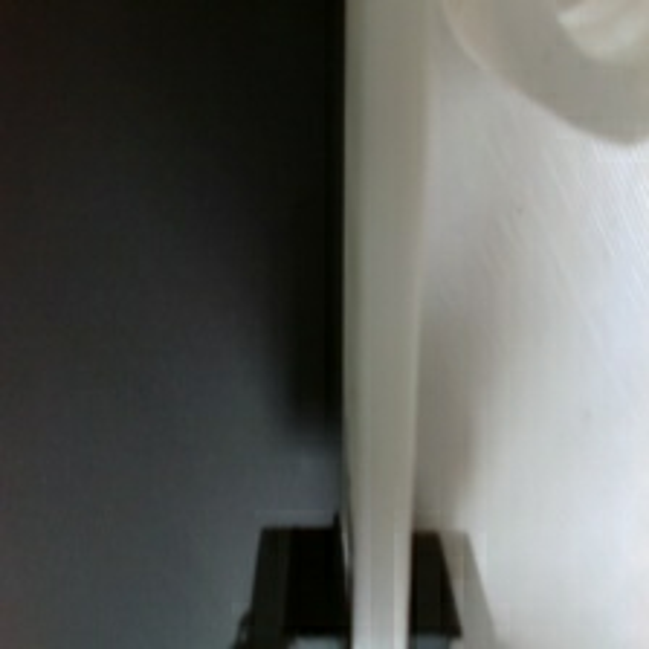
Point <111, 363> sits 10.5 cm from the camera.
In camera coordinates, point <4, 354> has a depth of 10.4 cm.
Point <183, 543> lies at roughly 11.5 cm from the camera.
